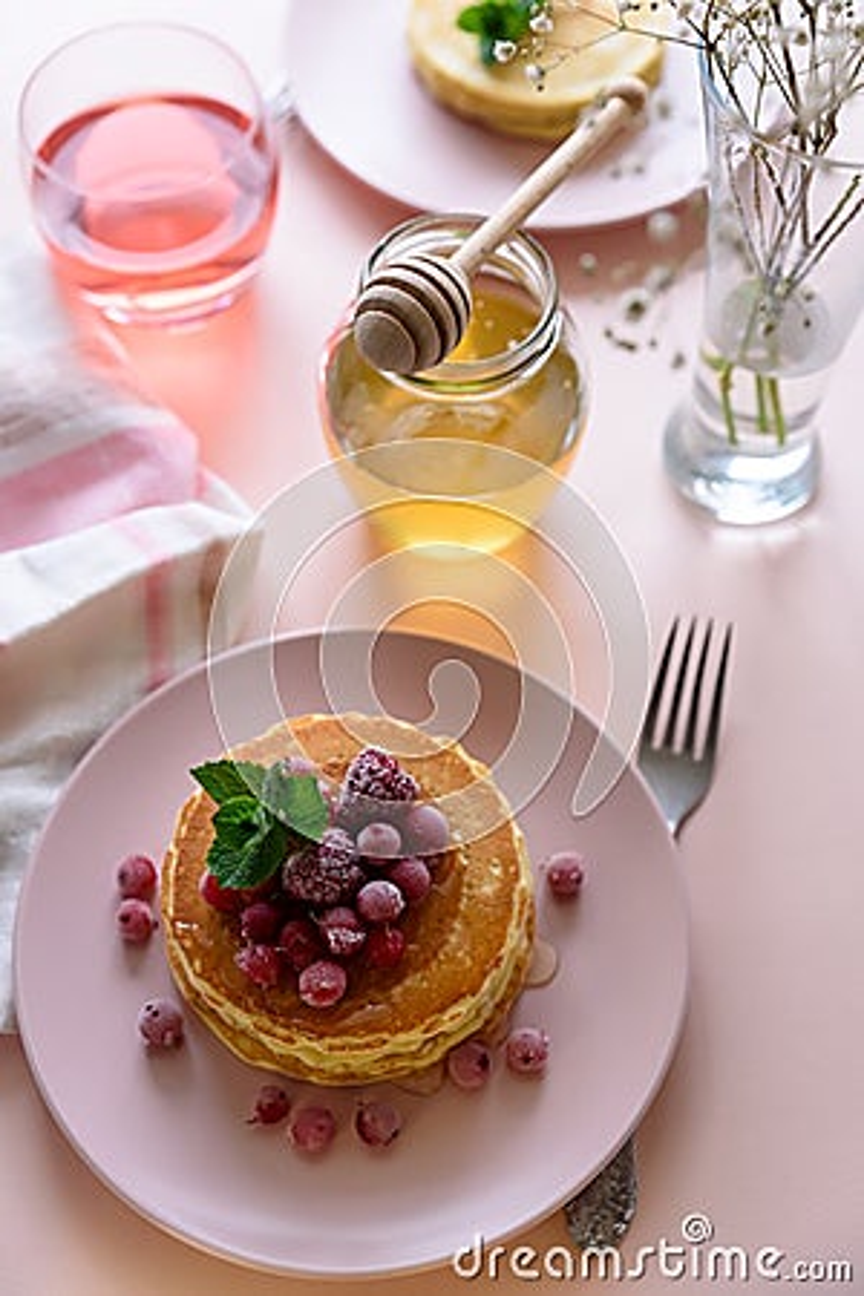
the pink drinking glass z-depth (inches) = 43.1
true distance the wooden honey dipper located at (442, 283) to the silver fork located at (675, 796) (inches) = 7.7
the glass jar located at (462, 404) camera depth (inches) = 38.7
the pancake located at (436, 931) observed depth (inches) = 36.3
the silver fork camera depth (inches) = 39.1
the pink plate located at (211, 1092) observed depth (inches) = 36.4
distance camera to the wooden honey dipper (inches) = 36.0
